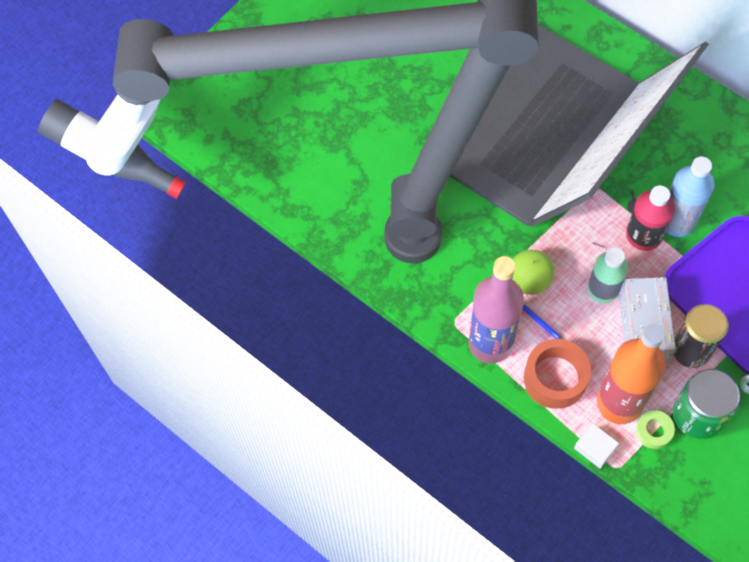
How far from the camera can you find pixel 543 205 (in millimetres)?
2144

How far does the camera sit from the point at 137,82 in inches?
64.99

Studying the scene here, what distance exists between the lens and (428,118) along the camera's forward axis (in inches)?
88.18

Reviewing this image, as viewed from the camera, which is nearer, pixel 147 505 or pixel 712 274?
pixel 712 274

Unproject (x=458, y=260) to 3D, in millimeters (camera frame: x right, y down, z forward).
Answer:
(144, -35, 2121)

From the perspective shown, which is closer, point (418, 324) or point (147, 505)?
point (418, 324)

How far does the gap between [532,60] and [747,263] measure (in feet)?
1.77

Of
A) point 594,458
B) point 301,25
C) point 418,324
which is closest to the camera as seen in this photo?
point 301,25

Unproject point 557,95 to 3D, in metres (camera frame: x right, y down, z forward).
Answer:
(0.333, -0.338, 2.239)

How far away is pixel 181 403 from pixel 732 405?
1.11 meters

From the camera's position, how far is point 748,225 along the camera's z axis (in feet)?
7.00

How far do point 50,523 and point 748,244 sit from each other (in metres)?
1.68

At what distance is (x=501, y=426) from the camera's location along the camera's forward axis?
290.5cm

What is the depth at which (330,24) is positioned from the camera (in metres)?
1.59

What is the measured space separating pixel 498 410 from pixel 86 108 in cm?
136.6

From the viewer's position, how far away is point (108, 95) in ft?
10.86

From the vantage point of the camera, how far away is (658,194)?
200.1cm

